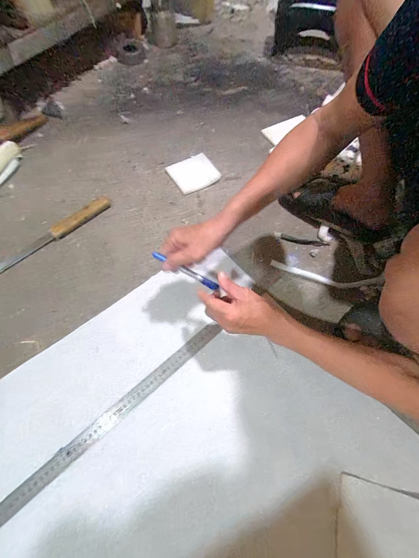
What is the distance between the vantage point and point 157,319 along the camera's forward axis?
475 millimetres

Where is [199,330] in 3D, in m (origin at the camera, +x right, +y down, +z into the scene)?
(-0.020, 0.110, 0.469)

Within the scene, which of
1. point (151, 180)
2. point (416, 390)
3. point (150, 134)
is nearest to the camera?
point (416, 390)

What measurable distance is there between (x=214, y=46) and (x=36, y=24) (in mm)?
700

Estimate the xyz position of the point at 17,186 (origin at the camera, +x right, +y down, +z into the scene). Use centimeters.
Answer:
(-53.3, -25.8, 61.1)

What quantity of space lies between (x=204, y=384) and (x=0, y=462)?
0.370 metres

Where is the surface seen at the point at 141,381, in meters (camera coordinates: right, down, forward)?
(-0.131, 0.200, 0.428)

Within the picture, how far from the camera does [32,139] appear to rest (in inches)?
26.93

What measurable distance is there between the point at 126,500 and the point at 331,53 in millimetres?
1576

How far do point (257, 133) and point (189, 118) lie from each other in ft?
0.794

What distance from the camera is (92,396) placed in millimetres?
420

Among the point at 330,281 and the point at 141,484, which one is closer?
the point at 141,484

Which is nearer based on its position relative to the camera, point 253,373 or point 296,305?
point 253,373

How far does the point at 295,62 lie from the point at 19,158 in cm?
111.1

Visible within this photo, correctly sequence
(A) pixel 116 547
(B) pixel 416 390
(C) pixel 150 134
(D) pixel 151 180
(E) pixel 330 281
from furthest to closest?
(C) pixel 150 134, (D) pixel 151 180, (E) pixel 330 281, (A) pixel 116 547, (B) pixel 416 390

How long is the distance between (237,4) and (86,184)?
125.0 centimetres

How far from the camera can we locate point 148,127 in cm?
72.9

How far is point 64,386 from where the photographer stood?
42.6 cm

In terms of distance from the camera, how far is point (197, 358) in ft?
1.472

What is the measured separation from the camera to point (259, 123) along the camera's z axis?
0.765 m

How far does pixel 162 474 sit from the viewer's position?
14.68 inches

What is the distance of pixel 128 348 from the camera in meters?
0.451
